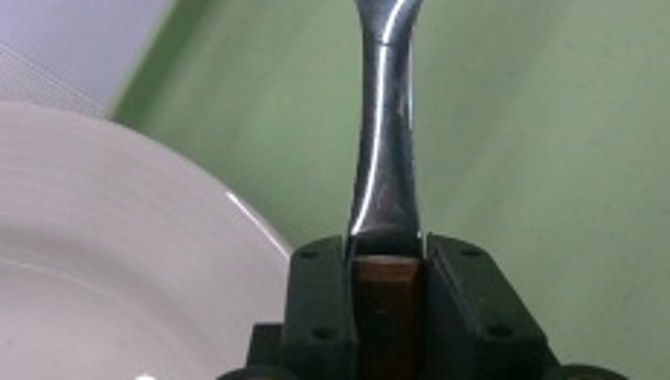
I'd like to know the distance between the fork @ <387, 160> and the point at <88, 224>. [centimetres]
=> ~9.8 centimetres
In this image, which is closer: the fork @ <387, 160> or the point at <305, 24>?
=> The fork @ <387, 160> is closer to the camera.
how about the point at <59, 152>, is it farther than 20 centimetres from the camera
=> no
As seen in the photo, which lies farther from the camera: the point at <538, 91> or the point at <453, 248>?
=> Looks like the point at <538, 91>.
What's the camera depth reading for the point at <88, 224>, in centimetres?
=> Roughly 16.3 centimetres from the viewpoint.
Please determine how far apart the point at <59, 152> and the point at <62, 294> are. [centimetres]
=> Roughly 4.1 centimetres.
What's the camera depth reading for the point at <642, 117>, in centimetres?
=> The point at <642, 117> sits about 16.8 centimetres away.
